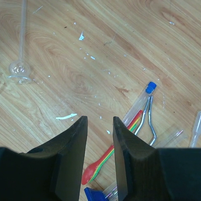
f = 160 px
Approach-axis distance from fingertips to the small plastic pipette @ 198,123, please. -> 5.6 centimeters
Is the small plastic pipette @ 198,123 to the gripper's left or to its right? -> Right
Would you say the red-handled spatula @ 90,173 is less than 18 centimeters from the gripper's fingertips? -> Yes
